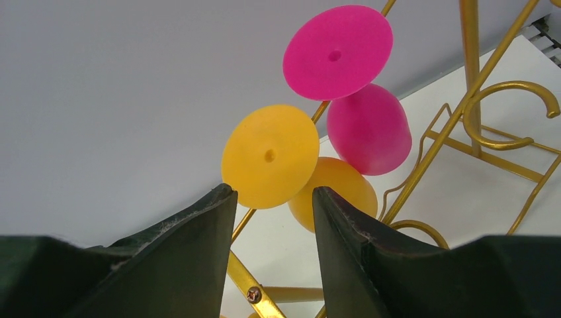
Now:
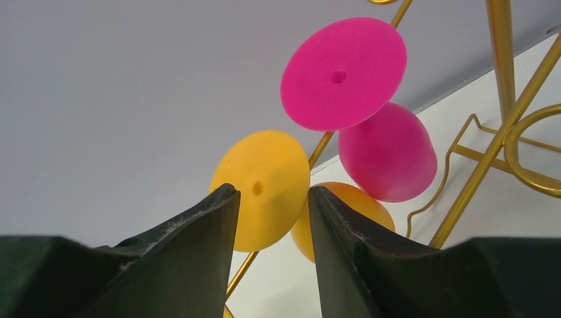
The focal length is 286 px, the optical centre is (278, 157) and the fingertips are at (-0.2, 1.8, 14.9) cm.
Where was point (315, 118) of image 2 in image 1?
[313, 90]
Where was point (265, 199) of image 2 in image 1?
[275, 165]
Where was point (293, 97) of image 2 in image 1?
[294, 71]
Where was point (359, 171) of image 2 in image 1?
[345, 144]
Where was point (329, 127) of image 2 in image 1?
[325, 97]
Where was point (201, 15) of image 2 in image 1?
out of view
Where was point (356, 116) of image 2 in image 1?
[348, 89]
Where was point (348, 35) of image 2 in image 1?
[344, 20]
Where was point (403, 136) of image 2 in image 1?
[385, 114]
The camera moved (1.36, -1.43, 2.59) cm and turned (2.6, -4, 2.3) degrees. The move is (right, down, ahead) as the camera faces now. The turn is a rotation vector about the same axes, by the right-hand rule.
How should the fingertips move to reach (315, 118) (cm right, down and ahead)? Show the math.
In image 1: (313, 90)
Lens distortion: small
Corrected for the turn = (313, 90) rotated by (-2.6, 4, -2.3) degrees = (331, 101)
Shift in y = 101 - 118 = -17 px
Pixels from centre = 101 - 157 = -56 px
Depth = (focal length * move down - pixels from centre * move ahead) / shift = (286 * (-1.43) - (-56) * 2.59) / (-17) = (-408.98 - (-145.04)) / (-17) = -263.94 / (-17) = 15.5 cm
Right of the camera = (x - centre x) * depth / focal length = (315 - 278) * 15.5 / 286 = 2.0 cm
Down from the camera = (y - centre y) * depth / focal length = (118 - 157) * 15.5 / 286 = -2.1 cm
From the fingertips = (right, down, depth) - fingertips = (2.0, -2.1, 15.5) - (-0.2, 1.8, 14.9) = (2.2, -3.9, 0.6) cm
Would the fingertips close on that exact spot? no
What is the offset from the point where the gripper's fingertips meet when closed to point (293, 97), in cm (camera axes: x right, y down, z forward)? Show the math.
In image 1: (294, 71)
Lens distortion: small
Corrected for the turn = (294, 71) rotated by (-2.6, 4, -2.3) degrees = (311, 84)
Shift in x = 311 - 293 = 18 px
Pixels from centre = 311 - 278 = 33 px
Depth = (focal length * move right - pixels from centre * move ahead) / shift = (286 * 1.36 - 33 * 2.59) / 18 = (388.96 - 85.47) / 18 = 303.49 / 18 = 16.9 cm
Right of the camera = (x - centre x) * depth / focal length = (293 - 278) * 16.9 / 286 = 0.9 cm
Down from the camera = (y - centre y) * depth / focal length = (97 - 157) * 16.9 / 286 = -3.5 cm
From the fingertips = (right, down, depth) - fingertips = (0.9, -3.5, 16.9) - (-0.2, 1.8, 14.9) = (1.1, -5.3, 2.0) cm
Would the fingertips close on that exact spot? no
